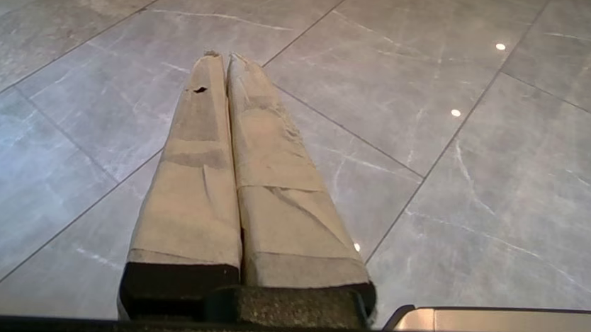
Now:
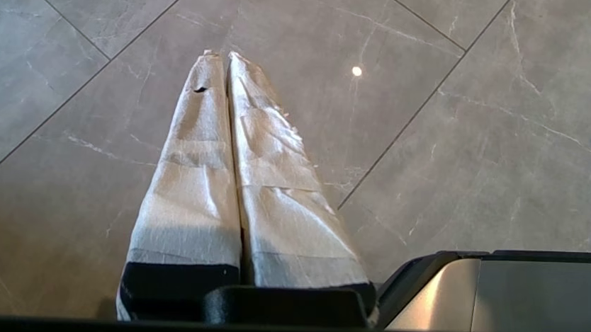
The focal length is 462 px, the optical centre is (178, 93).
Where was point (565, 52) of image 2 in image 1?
[508, 180]
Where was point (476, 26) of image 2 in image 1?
[430, 159]
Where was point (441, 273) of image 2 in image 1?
[405, 321]
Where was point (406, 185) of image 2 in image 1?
[388, 295]
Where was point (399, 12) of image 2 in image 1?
[363, 147]
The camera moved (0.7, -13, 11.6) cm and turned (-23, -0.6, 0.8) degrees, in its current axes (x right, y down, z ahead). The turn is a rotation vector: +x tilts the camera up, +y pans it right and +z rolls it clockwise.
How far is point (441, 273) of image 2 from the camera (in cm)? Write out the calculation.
Same point in image 1: (405, 321)
Lens distortion: small
Without the rotation = (405, 321) rotated by (23, 0.6, -0.8) degrees = (389, 117)
Shift in y = 117 - 273 = -156 px
Pixels from centre = 117 - 93 = 24 px
Depth = (focal length · move down - pixels from centre · move ahead) / shift = (462 · (-13) - 24 · 11.6) / (-156) = (-6006 - 278.4) / (-156) = -6284.4 / (-156) = 40.3 cm
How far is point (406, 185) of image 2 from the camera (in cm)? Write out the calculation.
Same point in image 1: (388, 295)
Lens distortion: small
Without the rotation = (388, 295) rotated by (23, 0.6, -0.8) degrees = (378, 96)
Shift in y = 96 - 185 = -89 px
Pixels from centre = 96 - 93 = 3 px
Depth = (focal length · move down - pixels from centre · move ahead) / shift = (462 · (-13) - 3 · 11.6) / (-89) = (-6006 - 34.8) / (-89) = -6040.8 / (-89) = 67.9 cm
